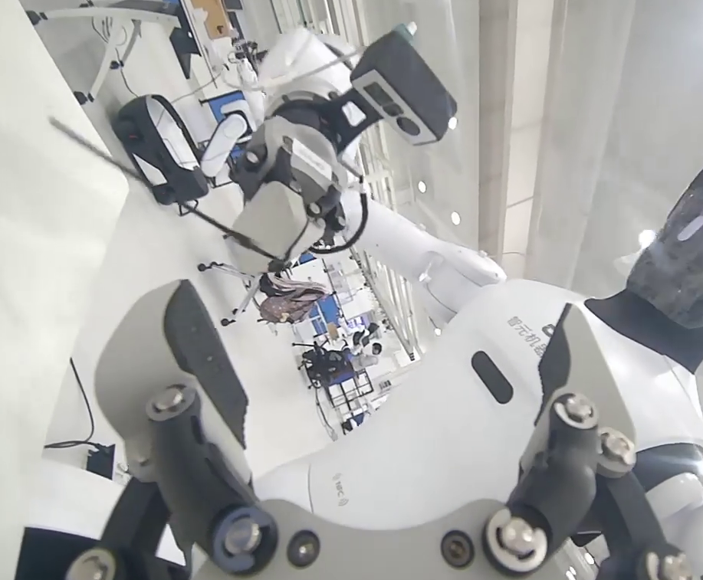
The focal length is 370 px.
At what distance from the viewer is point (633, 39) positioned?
10.369ft

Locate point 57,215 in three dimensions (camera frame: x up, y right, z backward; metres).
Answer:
(0.087, -0.345, -0.441)

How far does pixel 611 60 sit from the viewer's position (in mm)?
3430

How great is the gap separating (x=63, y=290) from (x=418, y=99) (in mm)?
412

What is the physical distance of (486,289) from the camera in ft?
1.67

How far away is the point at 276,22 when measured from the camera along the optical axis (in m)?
5.44

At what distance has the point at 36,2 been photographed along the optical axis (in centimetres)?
194.4

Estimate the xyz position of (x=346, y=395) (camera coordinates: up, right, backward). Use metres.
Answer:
(-1.586, -0.071, -5.504)

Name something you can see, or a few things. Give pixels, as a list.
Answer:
- tie (136, 174)

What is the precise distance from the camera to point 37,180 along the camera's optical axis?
0.43 m

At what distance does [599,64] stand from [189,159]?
4.12 metres

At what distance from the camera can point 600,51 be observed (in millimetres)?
3488

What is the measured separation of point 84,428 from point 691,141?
4.85 meters

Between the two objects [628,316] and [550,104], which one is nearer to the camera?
[628,316]

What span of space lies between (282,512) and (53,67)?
0.75m

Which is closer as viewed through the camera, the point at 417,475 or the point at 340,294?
the point at 417,475

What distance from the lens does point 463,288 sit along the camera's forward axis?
54.9 centimetres
